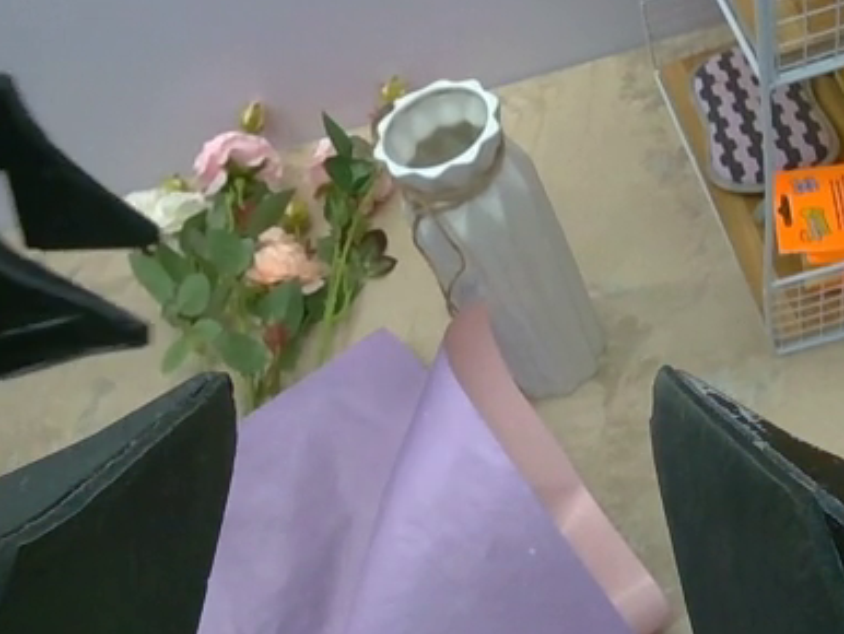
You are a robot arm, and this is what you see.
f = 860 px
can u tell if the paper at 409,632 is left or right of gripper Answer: left
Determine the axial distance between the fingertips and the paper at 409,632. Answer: 5.9 cm
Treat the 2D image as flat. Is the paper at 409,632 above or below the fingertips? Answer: below
